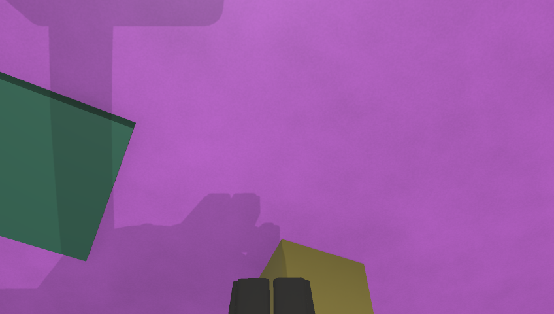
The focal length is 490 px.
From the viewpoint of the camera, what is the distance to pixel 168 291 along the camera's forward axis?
10.11 inches

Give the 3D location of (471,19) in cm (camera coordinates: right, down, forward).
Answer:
(6.9, -4.9, 17.4)

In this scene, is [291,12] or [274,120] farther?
[274,120]

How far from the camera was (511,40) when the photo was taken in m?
0.179

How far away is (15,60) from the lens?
0.183 meters

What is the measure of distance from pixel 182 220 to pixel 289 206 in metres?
0.050

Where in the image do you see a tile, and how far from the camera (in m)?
(55, 167), 0.205 m

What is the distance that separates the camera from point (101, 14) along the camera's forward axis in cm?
17.3

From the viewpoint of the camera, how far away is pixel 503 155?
8.19 inches

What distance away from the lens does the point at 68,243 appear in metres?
0.230

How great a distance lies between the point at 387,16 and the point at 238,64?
5.7 cm

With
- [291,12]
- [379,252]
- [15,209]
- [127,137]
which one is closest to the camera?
[291,12]

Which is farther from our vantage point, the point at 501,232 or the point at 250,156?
the point at 501,232

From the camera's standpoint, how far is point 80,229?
0.225 m

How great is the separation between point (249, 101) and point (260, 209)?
0.056 meters

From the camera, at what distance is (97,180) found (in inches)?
8.24

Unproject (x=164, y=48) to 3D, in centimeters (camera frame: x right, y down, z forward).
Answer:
(-4.1, -4.0, 18.0)

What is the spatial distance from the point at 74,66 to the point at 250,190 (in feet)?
0.288
